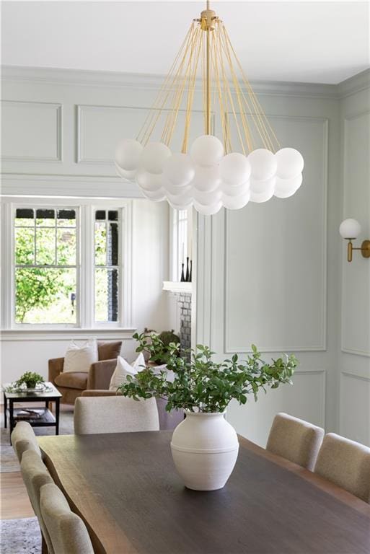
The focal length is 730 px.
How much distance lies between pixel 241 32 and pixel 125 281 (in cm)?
580

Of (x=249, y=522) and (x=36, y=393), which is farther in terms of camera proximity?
(x=36, y=393)

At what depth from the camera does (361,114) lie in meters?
5.33

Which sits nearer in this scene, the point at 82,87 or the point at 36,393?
the point at 82,87

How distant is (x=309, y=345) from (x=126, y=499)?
11.0 feet

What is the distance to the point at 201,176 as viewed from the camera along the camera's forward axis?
2.86 metres

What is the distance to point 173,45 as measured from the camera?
4.55 m

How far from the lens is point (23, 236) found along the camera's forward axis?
951cm

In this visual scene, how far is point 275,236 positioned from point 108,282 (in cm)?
455

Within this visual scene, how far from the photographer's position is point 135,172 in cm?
308

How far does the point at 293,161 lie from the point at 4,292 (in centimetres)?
702

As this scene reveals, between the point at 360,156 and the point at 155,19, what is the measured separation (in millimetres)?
2007

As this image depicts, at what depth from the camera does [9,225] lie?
938 centimetres

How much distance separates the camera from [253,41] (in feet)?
14.6

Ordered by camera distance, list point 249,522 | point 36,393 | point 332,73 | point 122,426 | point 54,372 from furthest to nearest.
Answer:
point 54,372, point 36,393, point 332,73, point 122,426, point 249,522

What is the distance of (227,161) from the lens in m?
2.83

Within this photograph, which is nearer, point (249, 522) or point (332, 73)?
point (249, 522)

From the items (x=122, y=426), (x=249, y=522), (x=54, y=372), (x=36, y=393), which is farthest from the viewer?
(x=54, y=372)

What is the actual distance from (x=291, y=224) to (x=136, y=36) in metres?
1.97

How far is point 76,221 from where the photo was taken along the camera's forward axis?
964cm

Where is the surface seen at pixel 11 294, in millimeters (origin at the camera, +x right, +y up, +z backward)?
(-2237, -228, -9422)

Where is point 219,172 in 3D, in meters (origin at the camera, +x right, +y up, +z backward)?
(0.14, 0.41, -2.85)

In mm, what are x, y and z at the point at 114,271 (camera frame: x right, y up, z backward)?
(-953, 73, -9828)
